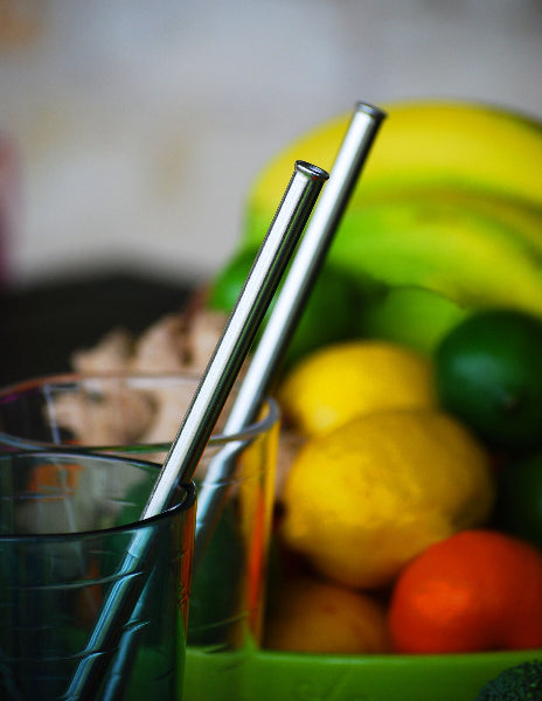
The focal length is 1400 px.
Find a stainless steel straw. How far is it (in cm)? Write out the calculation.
Pixel: (289, 312)
Edge pixels: (194, 554), (369, 105)
Span in the image = √((369 - 194)² + (554 - 105)²) = 482 px
Real span ≈ 13.7 cm
Depth = focal length × real span / span in the image = 1400 × 13.7 / 482 = 39.8 cm
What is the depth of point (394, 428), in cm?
47.0
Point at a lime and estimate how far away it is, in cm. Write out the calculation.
Pixel: (317, 312)
Edge pixels: (213, 282), (355, 319)
Span in the image = √((355 - 213)² + (319 - 282)²) = 147 px
Real span ≈ 6.0 cm
Depth = focal length × real span / span in the image = 1400 × 6.0 / 147 = 57.1 cm
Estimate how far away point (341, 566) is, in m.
0.466
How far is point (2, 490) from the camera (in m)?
0.377
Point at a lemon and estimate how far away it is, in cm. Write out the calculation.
Pixel: (383, 493)
Edge pixels: (283, 538), (484, 451)
Span in the image = √((484 - 283)² + (538 - 451)²) = 219 px
Real span ≈ 7.3 cm
Depth = focal length × real span / span in the image = 1400 × 7.3 / 219 = 46.7 cm
